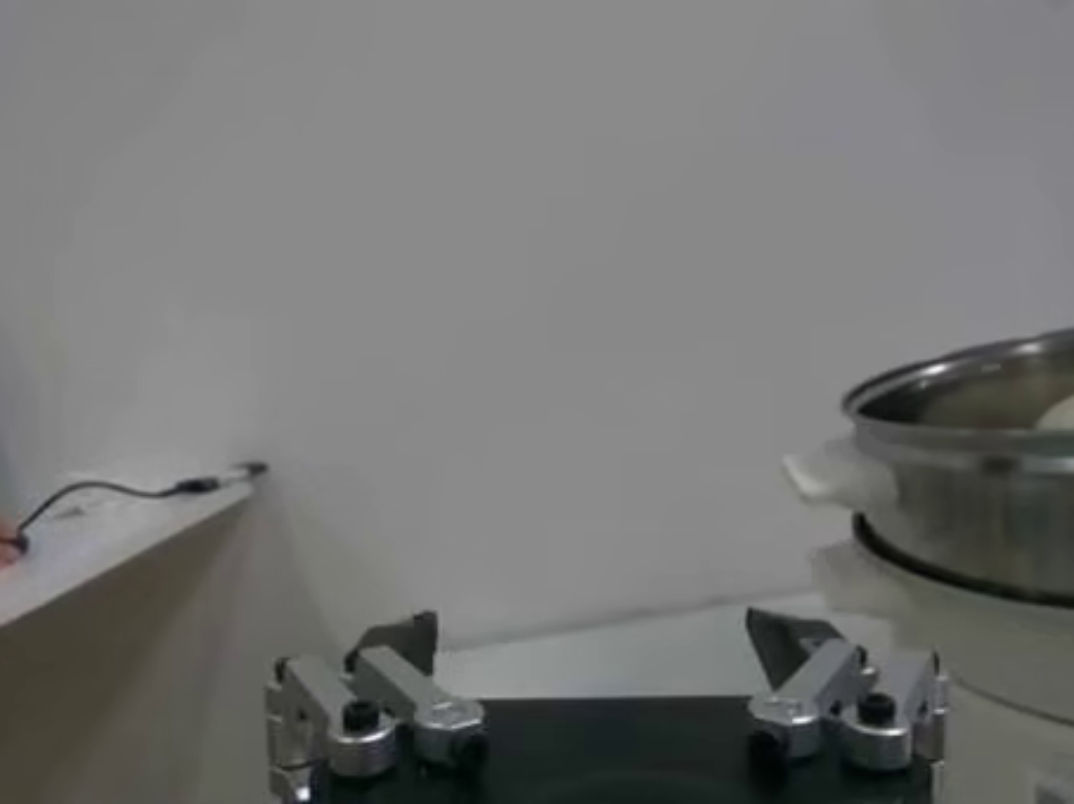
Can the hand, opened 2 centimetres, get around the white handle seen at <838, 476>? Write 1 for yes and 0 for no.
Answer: 0
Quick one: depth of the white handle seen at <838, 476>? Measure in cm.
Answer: roughly 39.3 centimetres
